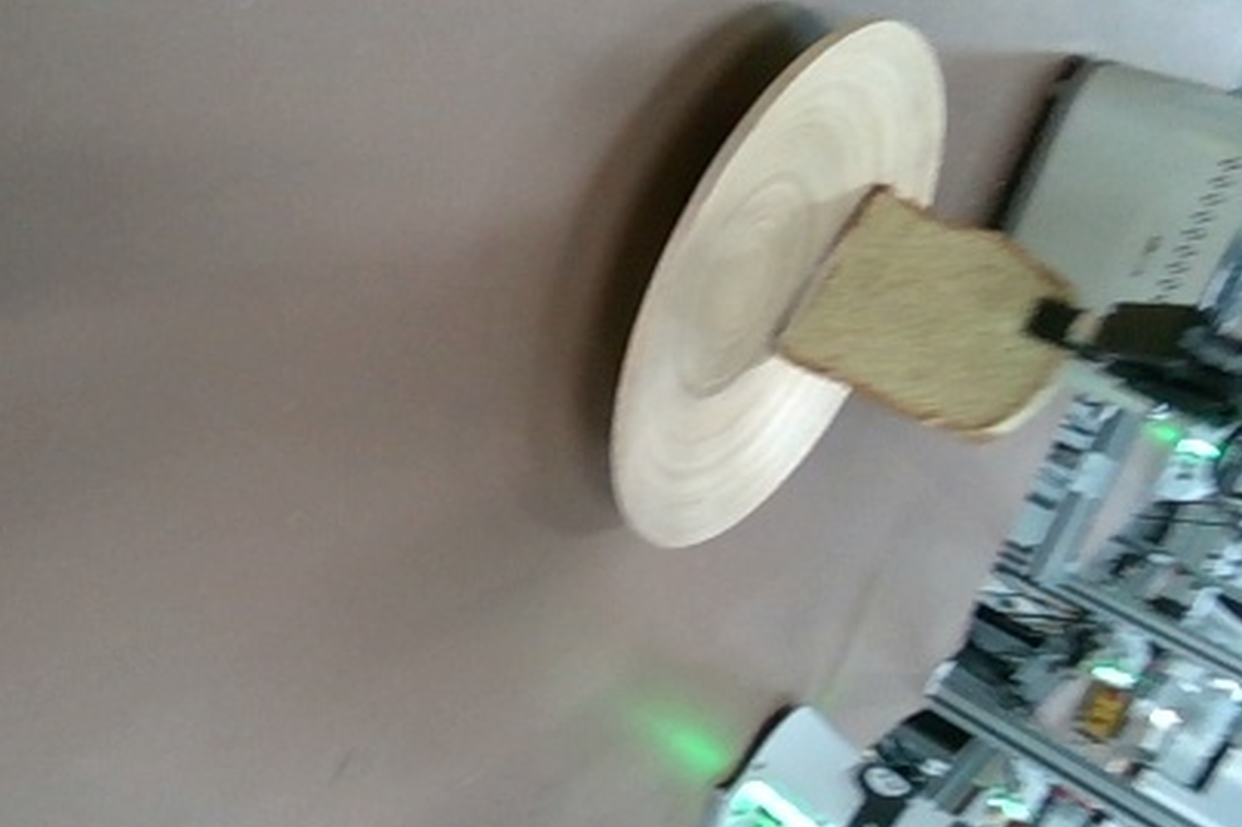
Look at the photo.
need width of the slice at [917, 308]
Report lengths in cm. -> approximately 14.0cm
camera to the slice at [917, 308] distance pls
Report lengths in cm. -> approximately 66.5cm
